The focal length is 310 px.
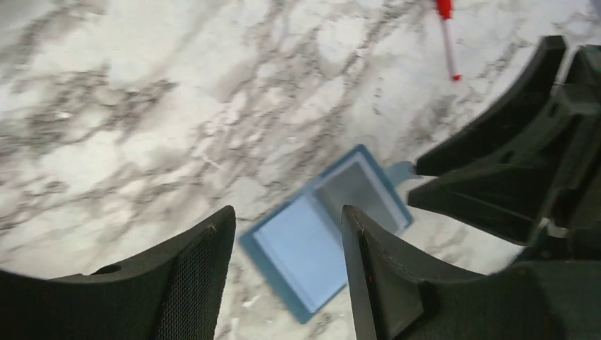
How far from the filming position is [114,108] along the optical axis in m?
0.26

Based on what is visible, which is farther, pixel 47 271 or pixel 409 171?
pixel 409 171

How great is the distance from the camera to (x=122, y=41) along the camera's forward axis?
0.26 m

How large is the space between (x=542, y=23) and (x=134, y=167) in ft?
1.74

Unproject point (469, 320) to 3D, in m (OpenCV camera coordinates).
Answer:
(0.024, 0.022, 0.045)

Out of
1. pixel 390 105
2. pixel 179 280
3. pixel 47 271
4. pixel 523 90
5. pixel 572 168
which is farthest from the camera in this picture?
pixel 390 105

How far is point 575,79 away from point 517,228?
0.294 feet

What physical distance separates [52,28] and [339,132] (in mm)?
262

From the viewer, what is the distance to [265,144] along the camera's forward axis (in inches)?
11.53

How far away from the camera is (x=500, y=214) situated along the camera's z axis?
0.643 ft

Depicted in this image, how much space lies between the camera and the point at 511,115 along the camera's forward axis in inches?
7.90

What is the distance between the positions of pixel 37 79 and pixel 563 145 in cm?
35.7

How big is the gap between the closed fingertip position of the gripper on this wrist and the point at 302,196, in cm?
15.1

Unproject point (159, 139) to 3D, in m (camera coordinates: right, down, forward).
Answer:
(-0.126, -0.030, 0.266)

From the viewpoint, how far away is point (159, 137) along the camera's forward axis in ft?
0.87

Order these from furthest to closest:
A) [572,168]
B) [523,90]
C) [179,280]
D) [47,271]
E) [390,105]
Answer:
[390,105]
[47,271]
[523,90]
[572,168]
[179,280]

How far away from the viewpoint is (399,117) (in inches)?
13.29

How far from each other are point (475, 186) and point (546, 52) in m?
0.09

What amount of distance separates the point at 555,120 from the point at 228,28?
0.26 m

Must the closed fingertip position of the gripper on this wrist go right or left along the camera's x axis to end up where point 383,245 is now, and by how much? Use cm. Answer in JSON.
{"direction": "right", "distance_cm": 3.2}

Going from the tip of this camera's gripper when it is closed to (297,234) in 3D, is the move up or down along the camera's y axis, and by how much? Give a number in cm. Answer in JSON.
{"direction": "down", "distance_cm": 3.8}

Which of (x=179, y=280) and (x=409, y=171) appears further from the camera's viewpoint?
(x=409, y=171)

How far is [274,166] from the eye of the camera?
294 millimetres

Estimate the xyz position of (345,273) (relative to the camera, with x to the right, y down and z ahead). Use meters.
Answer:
(0.041, 0.097, 0.299)

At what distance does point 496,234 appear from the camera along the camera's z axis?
19.9 cm

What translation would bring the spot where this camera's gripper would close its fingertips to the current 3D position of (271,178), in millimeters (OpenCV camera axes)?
(-23, -14, 144)

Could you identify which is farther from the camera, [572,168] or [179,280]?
[572,168]
